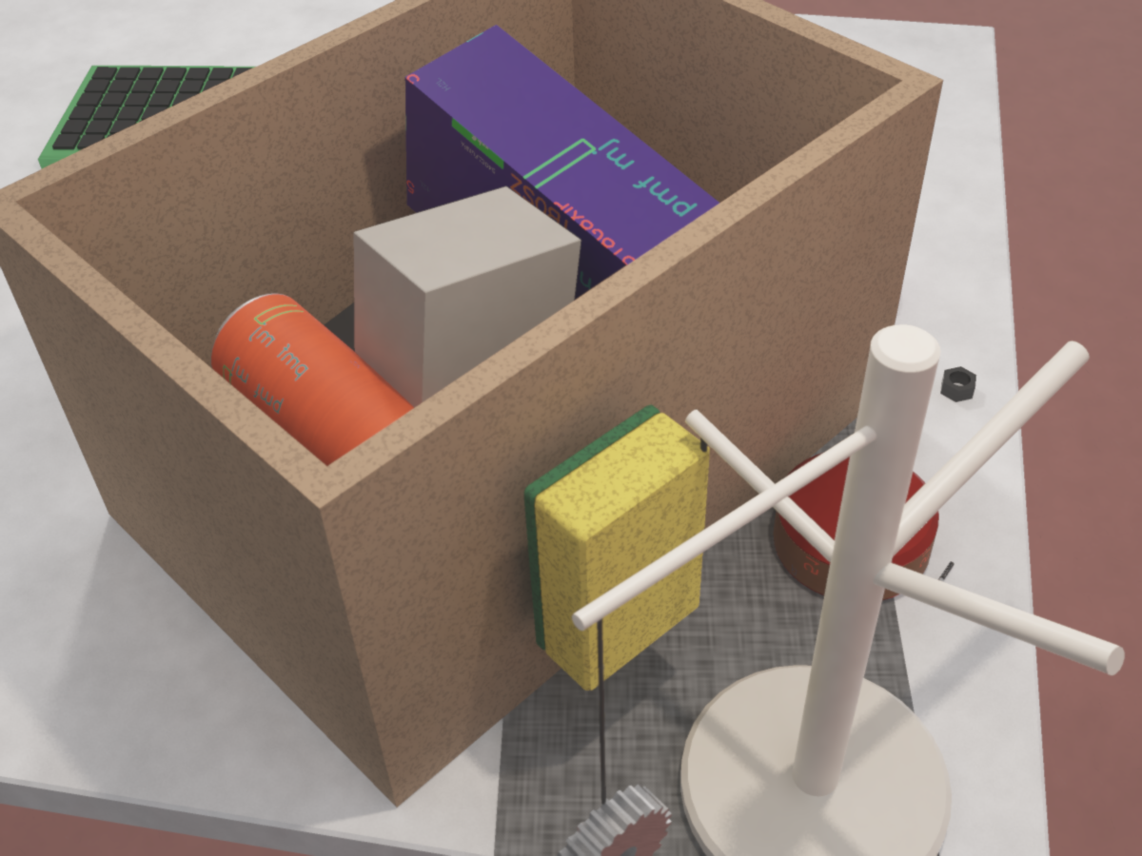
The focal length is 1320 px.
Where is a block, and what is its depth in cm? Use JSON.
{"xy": [457, 287], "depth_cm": 56.4}
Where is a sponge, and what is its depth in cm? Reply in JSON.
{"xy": [615, 538], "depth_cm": 53.4}
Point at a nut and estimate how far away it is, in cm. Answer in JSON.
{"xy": [961, 379], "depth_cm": 80.9}
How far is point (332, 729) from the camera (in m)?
0.636
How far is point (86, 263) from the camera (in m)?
0.565
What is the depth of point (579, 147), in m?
0.646
